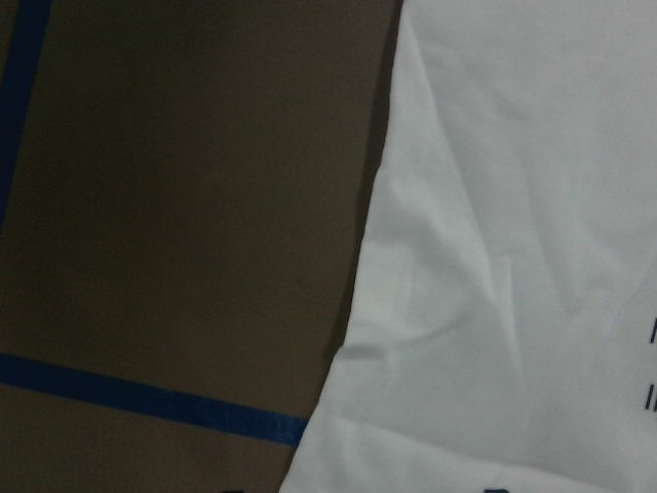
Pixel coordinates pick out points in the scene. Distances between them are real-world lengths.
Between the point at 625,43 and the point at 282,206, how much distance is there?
12.9 centimetres

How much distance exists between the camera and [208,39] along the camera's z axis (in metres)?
0.157

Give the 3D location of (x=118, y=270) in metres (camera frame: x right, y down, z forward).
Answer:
(-0.069, 0.007, 0.157)

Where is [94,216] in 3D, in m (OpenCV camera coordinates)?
(-0.076, -0.011, 0.156)

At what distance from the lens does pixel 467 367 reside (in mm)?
163

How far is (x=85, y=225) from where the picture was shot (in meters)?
0.156

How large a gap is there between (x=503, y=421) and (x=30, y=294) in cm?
16.4

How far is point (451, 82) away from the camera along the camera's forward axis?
16.0cm

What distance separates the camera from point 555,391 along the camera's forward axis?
165 mm

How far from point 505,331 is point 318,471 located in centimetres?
7.9

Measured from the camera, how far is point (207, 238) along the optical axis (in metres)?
0.158

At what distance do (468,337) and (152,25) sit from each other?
14.8 cm

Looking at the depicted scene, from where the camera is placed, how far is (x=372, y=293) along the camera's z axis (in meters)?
0.160

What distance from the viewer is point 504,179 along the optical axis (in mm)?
161

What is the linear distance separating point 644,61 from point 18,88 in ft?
0.683

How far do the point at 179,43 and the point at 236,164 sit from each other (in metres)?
0.044

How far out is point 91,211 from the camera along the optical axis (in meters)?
0.156

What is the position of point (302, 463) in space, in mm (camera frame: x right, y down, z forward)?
(-9, 72, 161)
